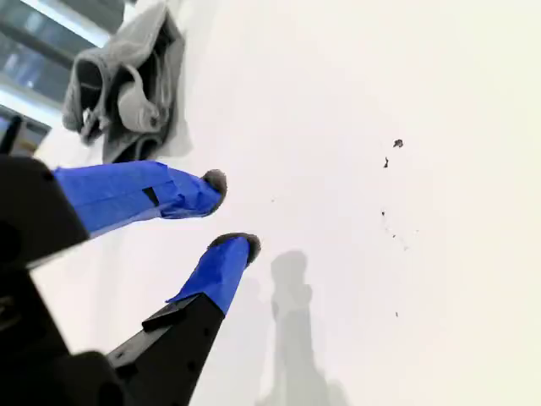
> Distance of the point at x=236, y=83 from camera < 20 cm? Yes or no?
no
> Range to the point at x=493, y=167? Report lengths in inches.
approximately 4.7 in
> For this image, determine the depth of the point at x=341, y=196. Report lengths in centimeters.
approximately 15.7 cm
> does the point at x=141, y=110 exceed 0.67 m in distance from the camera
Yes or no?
no
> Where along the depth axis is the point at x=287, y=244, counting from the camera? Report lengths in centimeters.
approximately 16.9 cm
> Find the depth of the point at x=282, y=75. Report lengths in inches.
approximately 8.6 in
